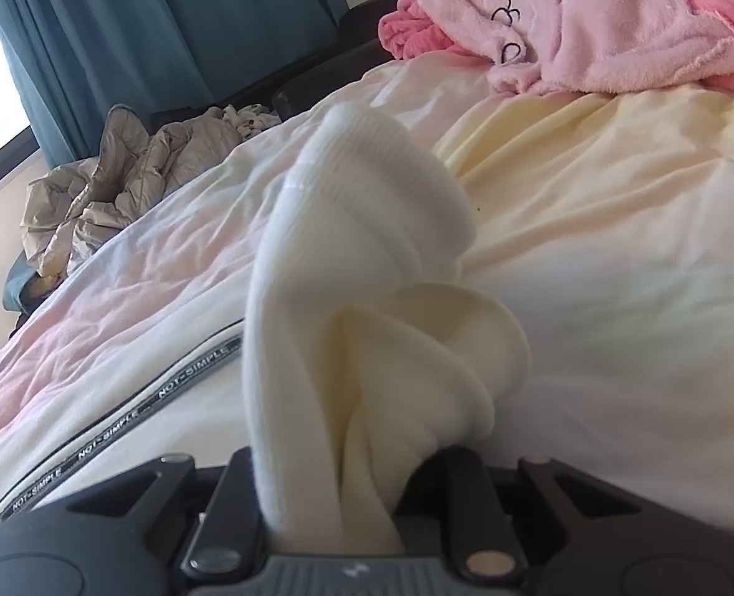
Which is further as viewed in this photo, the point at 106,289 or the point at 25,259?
the point at 25,259

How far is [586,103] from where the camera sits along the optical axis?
0.31 metres

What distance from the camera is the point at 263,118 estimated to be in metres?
1.24

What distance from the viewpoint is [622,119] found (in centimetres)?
26.8

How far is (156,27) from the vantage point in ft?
4.05

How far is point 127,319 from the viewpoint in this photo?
1.089ft

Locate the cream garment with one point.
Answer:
[364,289]

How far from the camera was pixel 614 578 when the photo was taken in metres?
0.05

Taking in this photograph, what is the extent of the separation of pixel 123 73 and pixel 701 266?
1.60m

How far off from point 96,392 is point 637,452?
0.813 ft

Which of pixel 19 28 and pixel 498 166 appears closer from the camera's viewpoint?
pixel 498 166

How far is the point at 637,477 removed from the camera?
0.11 m

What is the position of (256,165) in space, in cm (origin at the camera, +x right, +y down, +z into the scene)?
(-11.9, -14.4, 48.2)

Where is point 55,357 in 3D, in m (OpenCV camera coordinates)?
(-0.260, 0.047, 0.325)

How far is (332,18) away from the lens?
1611 mm

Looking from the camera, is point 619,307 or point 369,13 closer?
point 619,307

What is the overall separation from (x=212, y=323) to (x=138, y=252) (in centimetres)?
23.0

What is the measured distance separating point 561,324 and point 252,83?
1.62m
